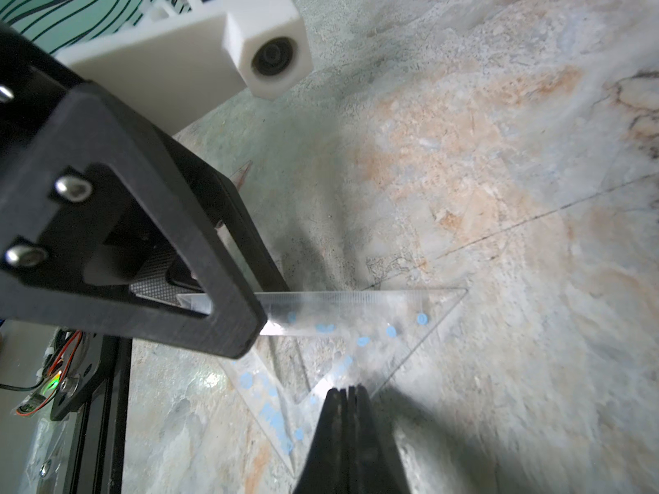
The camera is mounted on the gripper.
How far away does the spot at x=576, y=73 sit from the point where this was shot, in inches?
Roughly 3.7 in.

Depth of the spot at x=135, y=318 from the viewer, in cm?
Roughly 8.7 cm.

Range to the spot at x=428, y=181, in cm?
Roughly 11.5 cm.

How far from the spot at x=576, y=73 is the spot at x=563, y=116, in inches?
Roughly 0.7 in.

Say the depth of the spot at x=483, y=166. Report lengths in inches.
Roughly 4.0 in.

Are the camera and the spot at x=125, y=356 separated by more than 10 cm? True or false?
True.

